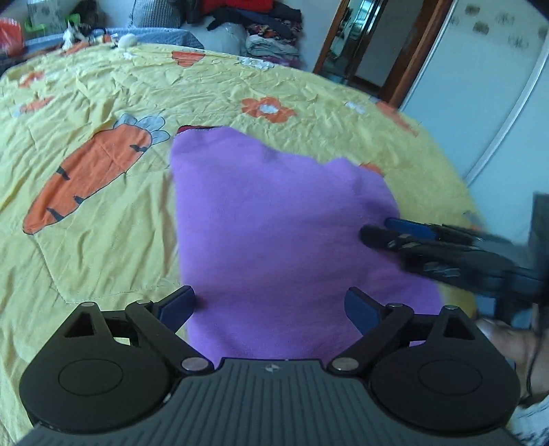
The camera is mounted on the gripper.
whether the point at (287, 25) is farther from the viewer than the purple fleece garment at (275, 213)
Yes.

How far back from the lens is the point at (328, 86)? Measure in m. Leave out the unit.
0.602

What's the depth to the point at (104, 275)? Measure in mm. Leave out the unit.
164

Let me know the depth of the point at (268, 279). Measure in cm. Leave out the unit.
16.1

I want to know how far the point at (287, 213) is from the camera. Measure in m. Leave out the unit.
0.207

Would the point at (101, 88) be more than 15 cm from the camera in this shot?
Yes.

